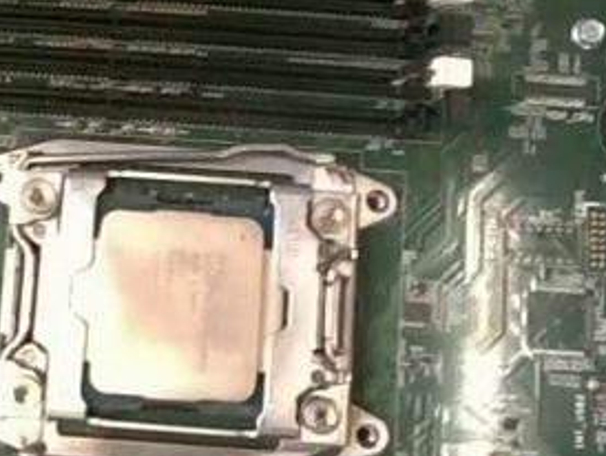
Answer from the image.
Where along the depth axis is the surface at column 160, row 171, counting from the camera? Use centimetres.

~20.9cm

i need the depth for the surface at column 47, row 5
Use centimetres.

~20.8cm

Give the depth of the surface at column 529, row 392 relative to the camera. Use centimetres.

~22.4cm

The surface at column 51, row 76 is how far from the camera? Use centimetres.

~20.9cm

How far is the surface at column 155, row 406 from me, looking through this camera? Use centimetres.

~20.6cm

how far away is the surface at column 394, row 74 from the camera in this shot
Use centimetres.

~21.9cm

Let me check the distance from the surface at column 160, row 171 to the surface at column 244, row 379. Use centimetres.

~5.2cm

